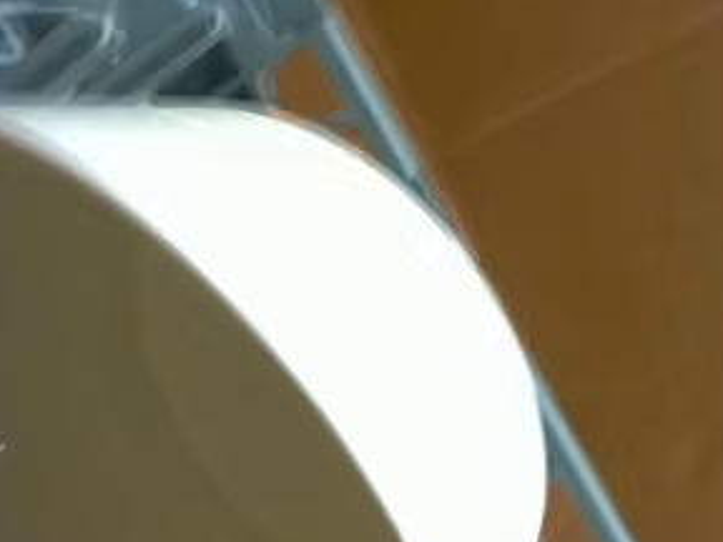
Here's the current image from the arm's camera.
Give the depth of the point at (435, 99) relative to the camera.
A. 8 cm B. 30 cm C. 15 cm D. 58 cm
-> D. 58 cm
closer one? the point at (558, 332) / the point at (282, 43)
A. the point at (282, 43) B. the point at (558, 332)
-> A. the point at (282, 43)
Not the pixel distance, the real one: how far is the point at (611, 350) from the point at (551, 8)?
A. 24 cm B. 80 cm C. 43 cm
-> A. 24 cm
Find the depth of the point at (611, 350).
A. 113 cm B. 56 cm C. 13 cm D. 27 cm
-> B. 56 cm
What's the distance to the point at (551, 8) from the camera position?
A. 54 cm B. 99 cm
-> A. 54 cm
